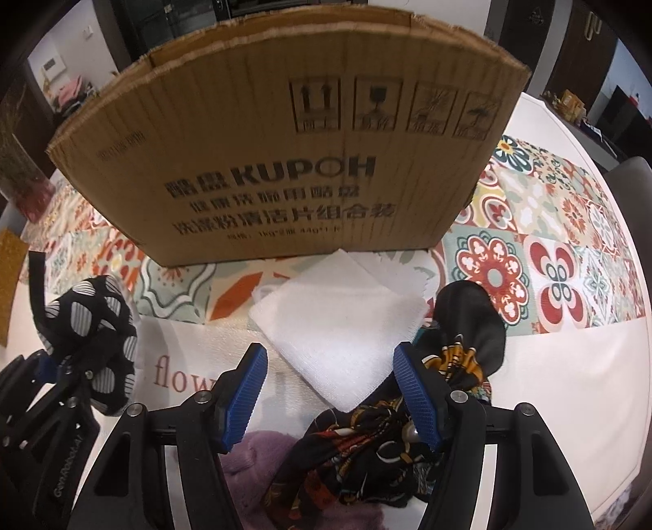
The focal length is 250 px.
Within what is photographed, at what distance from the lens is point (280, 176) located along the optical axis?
0.352ft

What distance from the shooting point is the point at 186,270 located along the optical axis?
191 millimetres

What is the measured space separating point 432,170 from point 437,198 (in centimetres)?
2.4

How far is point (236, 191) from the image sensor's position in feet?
0.37

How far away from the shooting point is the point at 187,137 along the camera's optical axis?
77mm

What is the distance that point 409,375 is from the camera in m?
0.09

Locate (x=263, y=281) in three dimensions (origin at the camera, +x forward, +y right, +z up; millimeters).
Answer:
(184, -49, 0)

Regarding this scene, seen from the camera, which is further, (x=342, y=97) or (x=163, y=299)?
(x=163, y=299)

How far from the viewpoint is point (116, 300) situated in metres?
0.12

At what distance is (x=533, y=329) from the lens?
159 millimetres

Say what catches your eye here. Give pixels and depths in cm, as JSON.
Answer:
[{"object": "open cardboard box", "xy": [285, 162], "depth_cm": 9.9}, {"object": "purple cloth", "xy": [252, 452], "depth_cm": 11.7}, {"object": "folded white cloth", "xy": [338, 330], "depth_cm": 14.9}, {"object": "black patterned scarf", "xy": [366, 444], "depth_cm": 10.8}]

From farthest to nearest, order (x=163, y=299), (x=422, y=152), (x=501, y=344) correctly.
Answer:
(x=163, y=299)
(x=501, y=344)
(x=422, y=152)

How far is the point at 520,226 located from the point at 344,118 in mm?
222

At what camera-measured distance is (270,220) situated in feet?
0.46

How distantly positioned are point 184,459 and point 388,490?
0.09 meters

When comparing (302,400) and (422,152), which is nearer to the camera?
(422,152)

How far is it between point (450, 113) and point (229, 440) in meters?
0.14

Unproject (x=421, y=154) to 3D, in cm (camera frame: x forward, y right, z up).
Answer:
(9.6, 4.1, 5.6)
